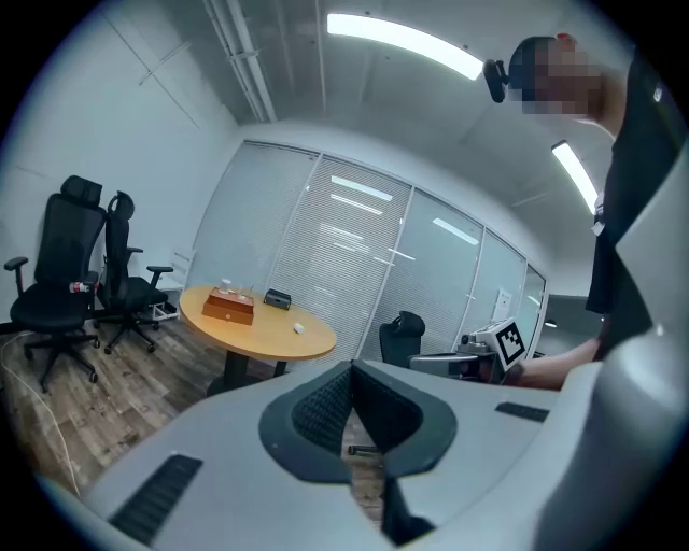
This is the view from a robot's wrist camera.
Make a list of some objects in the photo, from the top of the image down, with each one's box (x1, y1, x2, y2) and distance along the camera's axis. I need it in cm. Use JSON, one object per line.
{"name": "brown wooden box", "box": [202, 287, 254, 325], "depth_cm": 74.8}
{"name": "black box", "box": [264, 288, 291, 310], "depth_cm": 118.7}
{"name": "black office chair", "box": [379, 311, 425, 368], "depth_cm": 102.8}

